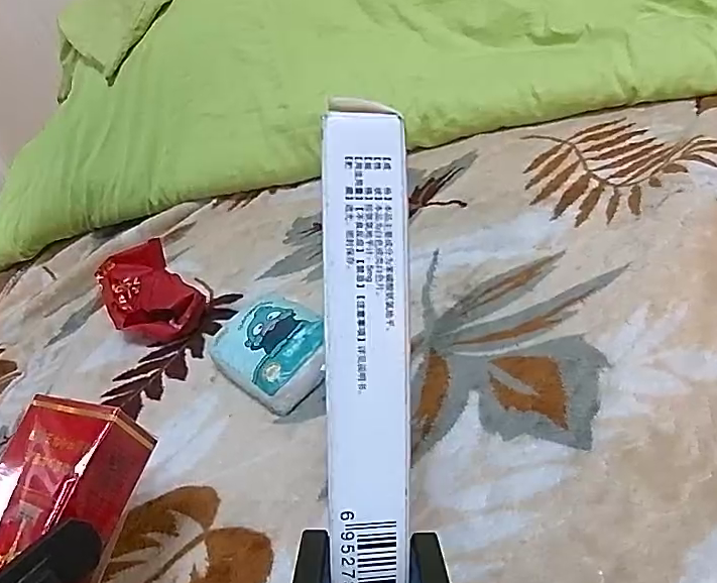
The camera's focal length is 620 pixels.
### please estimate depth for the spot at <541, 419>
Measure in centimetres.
22

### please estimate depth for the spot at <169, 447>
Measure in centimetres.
31

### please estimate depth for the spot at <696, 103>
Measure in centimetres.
40

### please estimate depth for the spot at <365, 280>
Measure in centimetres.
9

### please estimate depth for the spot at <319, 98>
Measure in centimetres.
54

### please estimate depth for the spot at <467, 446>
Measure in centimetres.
23

